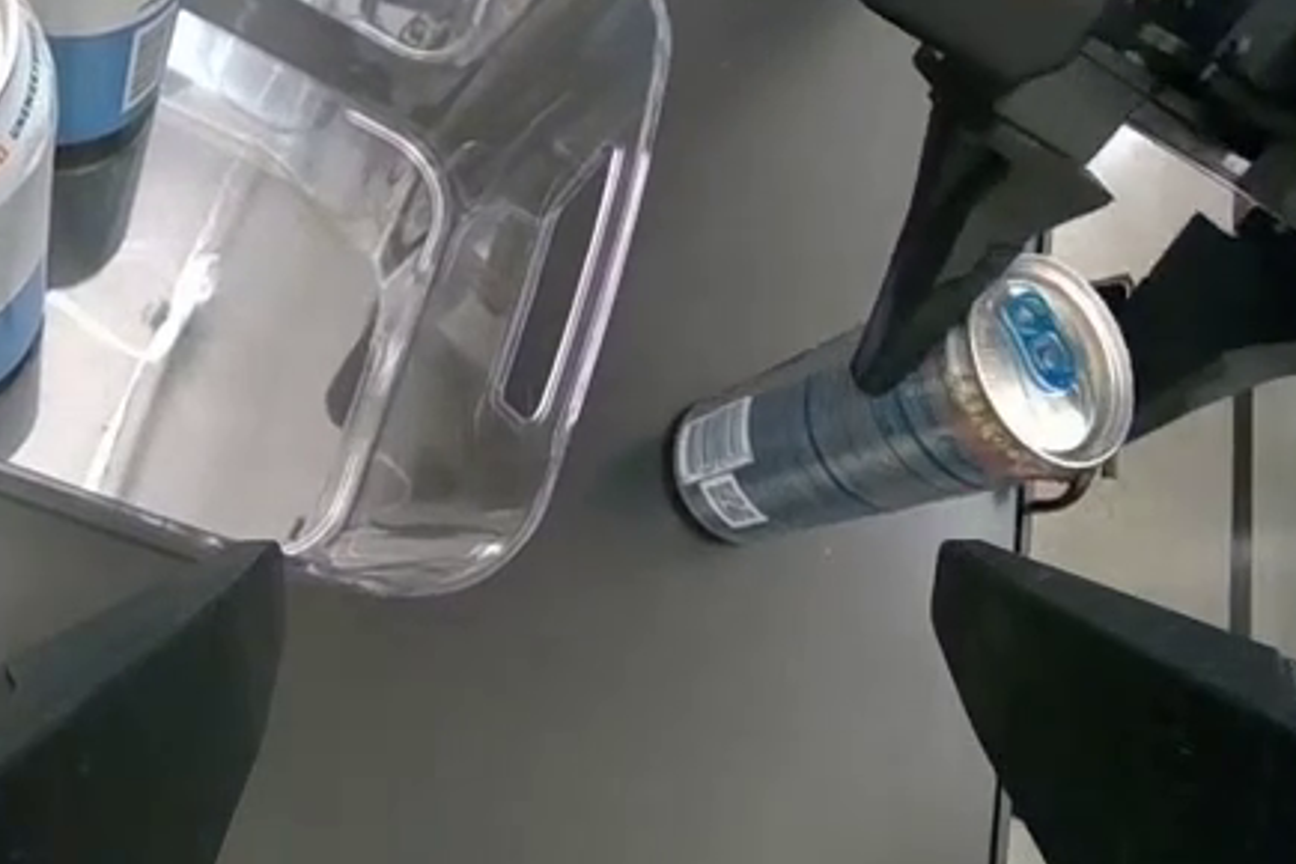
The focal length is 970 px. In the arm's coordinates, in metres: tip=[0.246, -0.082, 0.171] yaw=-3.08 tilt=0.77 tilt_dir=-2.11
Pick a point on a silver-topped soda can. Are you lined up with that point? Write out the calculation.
Silver-topped soda can: at (805, 454)
Where the gripper would land if lowered straight down: (264, 643)
Gap right in the image ~ 0.139 m
Gap up in the image ~ 0.054 m
Image right, in the arm's axes = (cos(yaw), sin(yaw)) = (cos(-3.08), sin(-3.08)) = (-0.998, -0.062)
Image up, in the arm's axes = (-sin(yaw), cos(yaw)) = (0.062, -0.998)
Move = gap right * image right + gap up * image up = 0.139 * (-0.998, -0.062) + 0.054 * (0.062, -0.998) = (-0.135, -0.063) m
Goal = tip + move = (0.246, -0.082) + (-0.135, -0.063) = (0.111, -0.145) m
Length of the move = sqrt((-0.135)**2 + (-0.063)**2) = 0.149 m
Lined up (within 0.02 m)? 0.149 >= 0.02, so no
